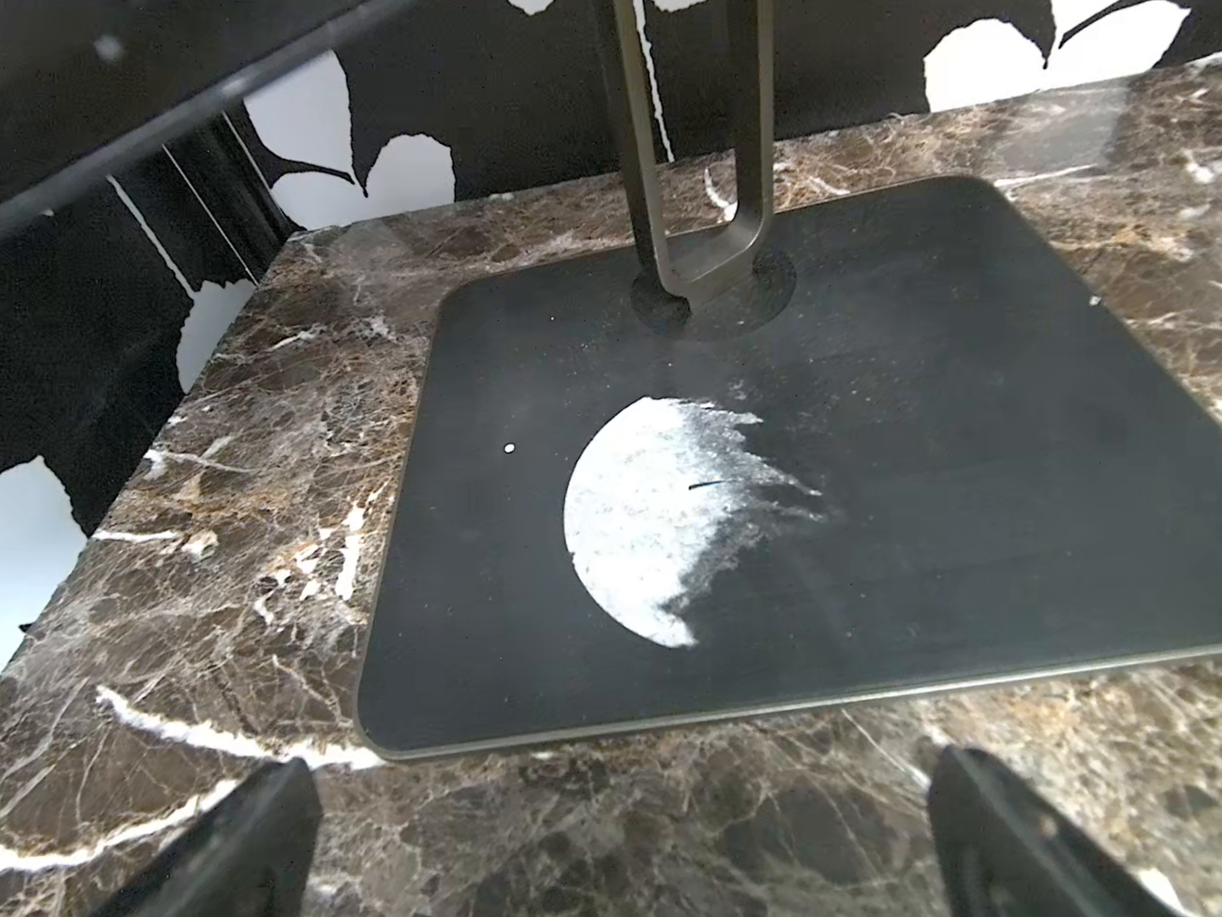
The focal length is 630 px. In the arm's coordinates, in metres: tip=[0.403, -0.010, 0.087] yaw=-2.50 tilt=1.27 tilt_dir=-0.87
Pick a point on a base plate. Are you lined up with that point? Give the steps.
Base plate: at (971, 508)
Going straight down, the gripper lands at: (667, 897)
Error right in the picture: about 0.096 m
Error up in the picture: about 0.080 m
Picture right, in the arm's axes = (cos(yaw), sin(yaw)) = (cos(-2.50), sin(-2.50)) = (-0.801, -0.598)
Picture up, in the arm's axes = (-sin(yaw), cos(yaw)) = (0.598, -0.801)
Move = error right * picture right + error up * picture up = 0.096 * (-0.801, -0.598) + 0.080 * (0.598, -0.801) = (-0.029, -0.121) m
New position = tip + move = (0.403, -0.010) + (-0.029, -0.121) = (0.374, -0.131) m
Length of the move = sqrt((-0.029)^2 + (-0.121)^2) = 0.124 m
Lined up (within 0.02 m)? 0.124 >= 0.02, so no
